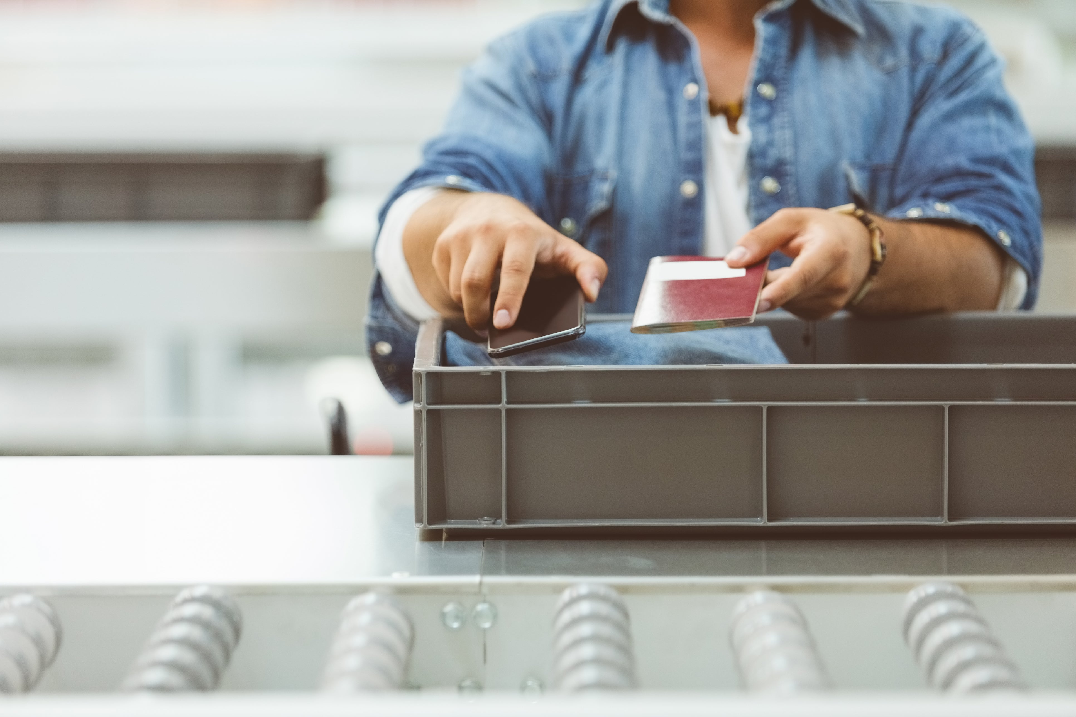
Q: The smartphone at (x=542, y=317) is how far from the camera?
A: About 96.6 cm.
